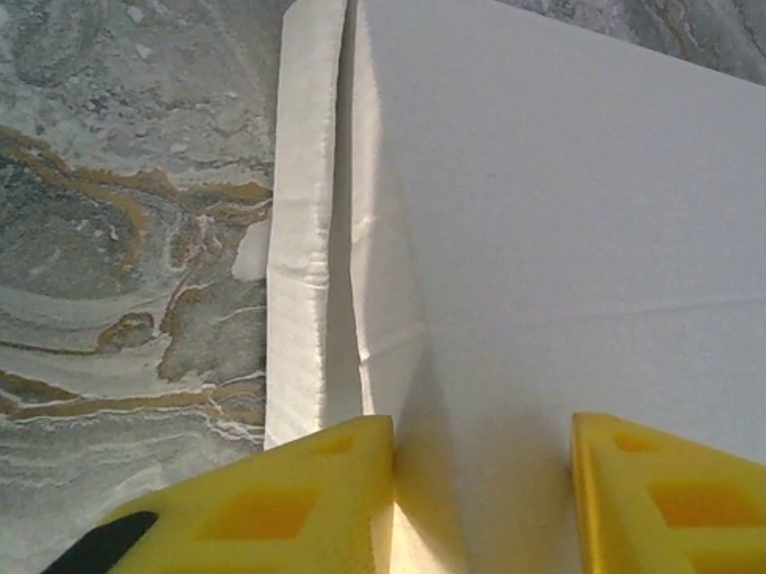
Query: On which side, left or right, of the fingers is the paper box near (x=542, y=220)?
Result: That's right.
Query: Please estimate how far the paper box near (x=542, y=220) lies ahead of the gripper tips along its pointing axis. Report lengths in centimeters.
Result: 3.4 cm more.
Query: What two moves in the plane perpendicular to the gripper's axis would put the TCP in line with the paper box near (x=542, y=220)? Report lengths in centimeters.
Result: Move 1.1 cm right and 2.2 cm up.
